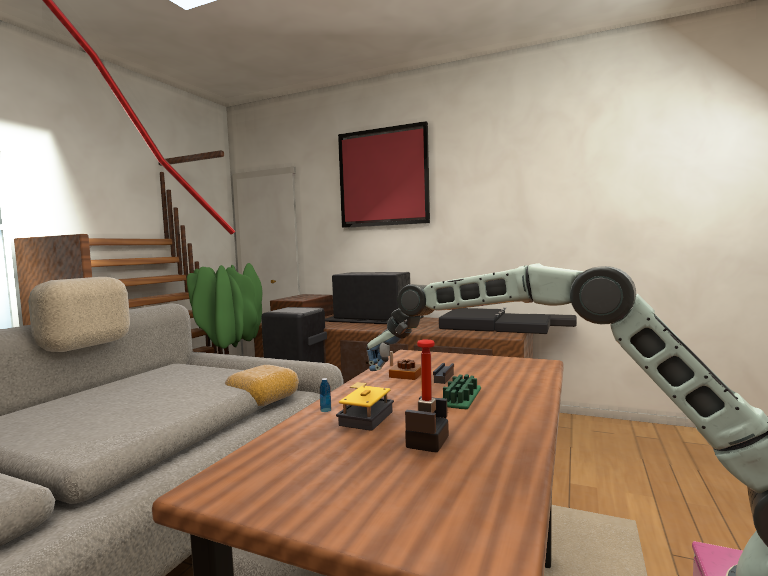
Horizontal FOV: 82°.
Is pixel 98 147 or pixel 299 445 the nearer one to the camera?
pixel 299 445

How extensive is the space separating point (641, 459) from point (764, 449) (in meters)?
2.19

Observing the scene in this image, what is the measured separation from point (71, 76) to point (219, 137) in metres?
1.35

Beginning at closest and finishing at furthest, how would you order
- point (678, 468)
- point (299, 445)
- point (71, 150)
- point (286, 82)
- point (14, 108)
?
point (299, 445)
point (678, 468)
point (14, 108)
point (71, 150)
point (286, 82)

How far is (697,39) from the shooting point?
9.193 ft

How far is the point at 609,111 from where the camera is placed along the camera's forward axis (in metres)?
3.03

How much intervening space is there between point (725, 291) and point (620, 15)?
189.3 centimetres

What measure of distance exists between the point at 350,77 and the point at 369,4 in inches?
43.78

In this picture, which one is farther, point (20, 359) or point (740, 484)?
point (740, 484)

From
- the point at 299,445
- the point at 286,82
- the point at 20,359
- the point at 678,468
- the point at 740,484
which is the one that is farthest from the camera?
the point at 286,82

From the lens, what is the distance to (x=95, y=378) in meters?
2.29

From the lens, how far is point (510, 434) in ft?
3.53

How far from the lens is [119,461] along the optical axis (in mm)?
1493

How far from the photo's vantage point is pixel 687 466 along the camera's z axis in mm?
2493

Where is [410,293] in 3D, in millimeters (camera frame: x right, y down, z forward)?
(64, 13, 1063)

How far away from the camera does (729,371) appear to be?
290.3cm

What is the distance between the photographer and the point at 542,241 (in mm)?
3283

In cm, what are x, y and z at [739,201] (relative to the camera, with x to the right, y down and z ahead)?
(224.9, -54.7, 279.6)

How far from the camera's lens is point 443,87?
11.363 ft

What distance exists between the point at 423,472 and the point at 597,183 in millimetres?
2840

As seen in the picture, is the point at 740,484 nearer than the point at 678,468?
Yes

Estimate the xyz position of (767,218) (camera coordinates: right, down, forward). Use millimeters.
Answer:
(2386, -432, 2749)

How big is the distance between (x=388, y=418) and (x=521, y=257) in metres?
2.46
